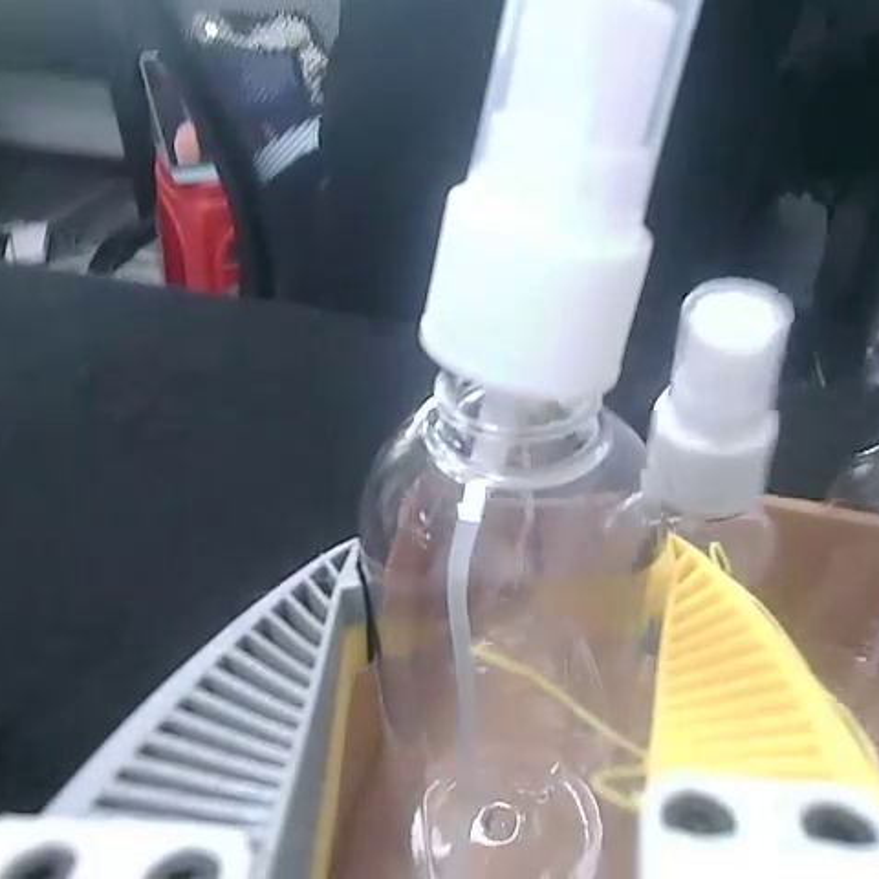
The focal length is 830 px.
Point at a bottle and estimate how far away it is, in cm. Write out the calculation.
Location: (716, 420)
Edges: (650, 430), (774, 439)
Size in pixels = √((774 - 650)² + (439 - 430)²) = 124 px
Physical size ≈ 2.1 cm
Depth = focal length × physical size / size in pixels = 830 × 2.1 / 124 = 14.1 cm
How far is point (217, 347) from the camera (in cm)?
39.6
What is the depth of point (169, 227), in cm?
112.0
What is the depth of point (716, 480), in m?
0.146
